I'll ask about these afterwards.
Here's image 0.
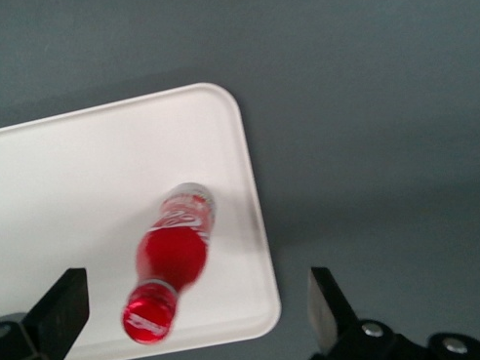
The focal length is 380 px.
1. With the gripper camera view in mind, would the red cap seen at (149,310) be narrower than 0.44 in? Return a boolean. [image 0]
False
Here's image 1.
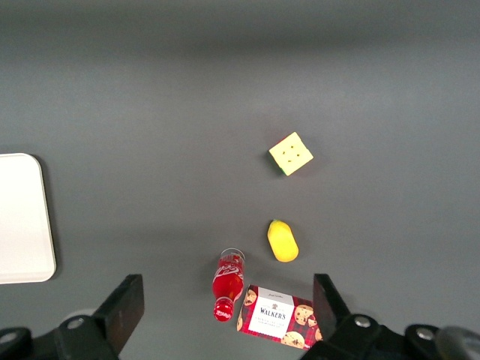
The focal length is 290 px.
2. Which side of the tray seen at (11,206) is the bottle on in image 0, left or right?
Right.
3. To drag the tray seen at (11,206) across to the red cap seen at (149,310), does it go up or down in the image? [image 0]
Down.
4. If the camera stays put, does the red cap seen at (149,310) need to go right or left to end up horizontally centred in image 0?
Right.
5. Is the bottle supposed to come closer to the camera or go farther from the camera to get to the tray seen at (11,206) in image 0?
Farther.
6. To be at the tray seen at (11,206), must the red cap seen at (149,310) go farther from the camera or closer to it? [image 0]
Farther.
